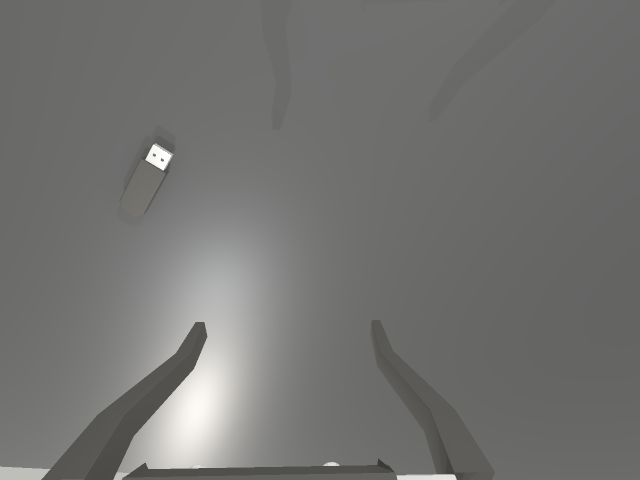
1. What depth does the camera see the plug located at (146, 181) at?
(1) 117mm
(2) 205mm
2
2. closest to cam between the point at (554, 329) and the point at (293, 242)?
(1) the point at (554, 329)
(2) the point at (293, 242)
2
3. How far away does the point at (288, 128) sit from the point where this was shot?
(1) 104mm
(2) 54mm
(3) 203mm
3
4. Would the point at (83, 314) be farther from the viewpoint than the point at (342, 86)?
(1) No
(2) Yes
2
